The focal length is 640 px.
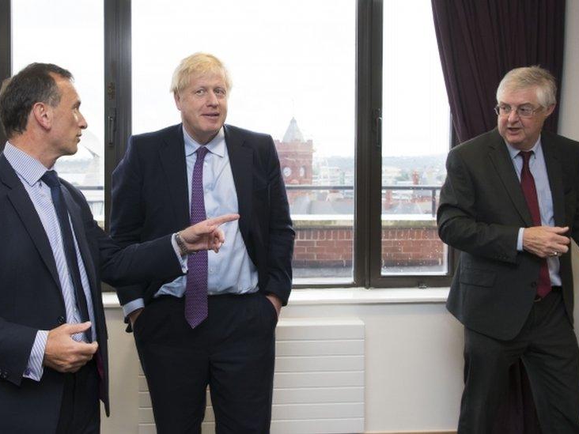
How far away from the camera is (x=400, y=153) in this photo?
3.24 meters

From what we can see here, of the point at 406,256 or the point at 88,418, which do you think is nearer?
the point at 88,418

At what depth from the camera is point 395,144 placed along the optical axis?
10.6ft

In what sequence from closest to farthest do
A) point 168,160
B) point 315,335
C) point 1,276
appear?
point 1,276
point 168,160
point 315,335

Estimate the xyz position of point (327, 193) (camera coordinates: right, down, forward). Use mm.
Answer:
(192, -121, 3244)

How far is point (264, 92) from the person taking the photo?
3.17 metres

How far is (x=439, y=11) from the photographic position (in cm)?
299

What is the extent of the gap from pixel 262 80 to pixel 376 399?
1656 millimetres

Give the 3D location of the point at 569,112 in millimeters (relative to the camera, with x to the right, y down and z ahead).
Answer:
(1299, -485, 2953)

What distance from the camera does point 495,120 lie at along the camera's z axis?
118 inches

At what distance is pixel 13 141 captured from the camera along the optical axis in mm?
1594

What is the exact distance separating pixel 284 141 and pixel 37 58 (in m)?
1.26

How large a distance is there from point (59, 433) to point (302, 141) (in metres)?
1.99

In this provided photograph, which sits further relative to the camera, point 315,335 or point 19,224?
point 315,335

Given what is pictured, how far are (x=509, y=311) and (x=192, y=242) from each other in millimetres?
1215

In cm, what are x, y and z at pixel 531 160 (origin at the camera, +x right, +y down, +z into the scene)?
(93, -22, 243)

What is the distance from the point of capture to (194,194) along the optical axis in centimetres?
213

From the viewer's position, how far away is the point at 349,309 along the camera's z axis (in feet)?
9.93

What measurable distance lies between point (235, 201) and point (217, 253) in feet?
0.61

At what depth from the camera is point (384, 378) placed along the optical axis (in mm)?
3046

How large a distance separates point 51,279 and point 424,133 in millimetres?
2216

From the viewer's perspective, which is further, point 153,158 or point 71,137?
point 153,158

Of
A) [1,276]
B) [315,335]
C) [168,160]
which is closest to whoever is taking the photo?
[1,276]
